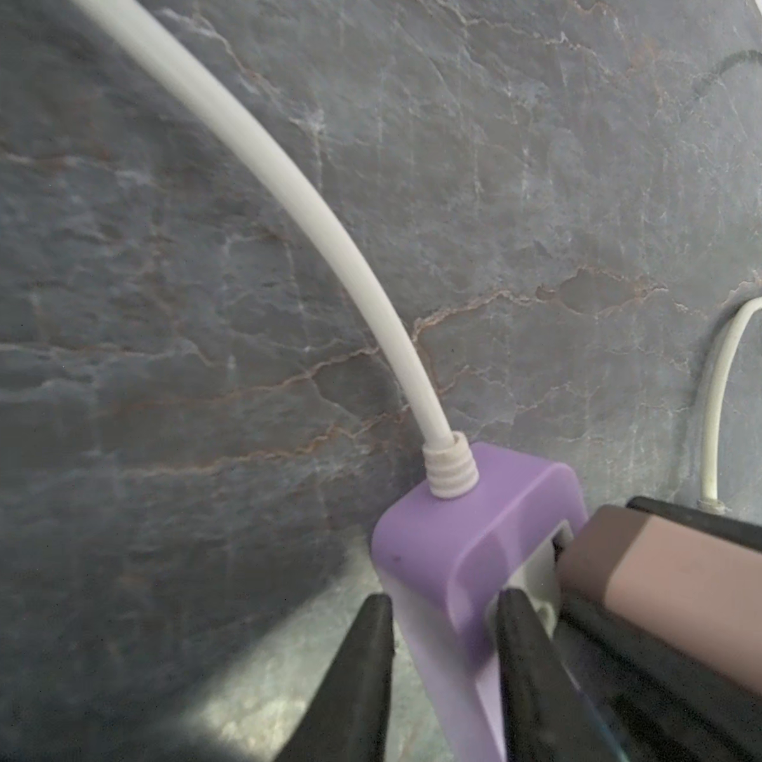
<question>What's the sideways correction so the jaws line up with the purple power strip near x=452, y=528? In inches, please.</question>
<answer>Right by 0.2 inches.</answer>
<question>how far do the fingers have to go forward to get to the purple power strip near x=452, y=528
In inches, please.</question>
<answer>About 0.5 inches.</answer>
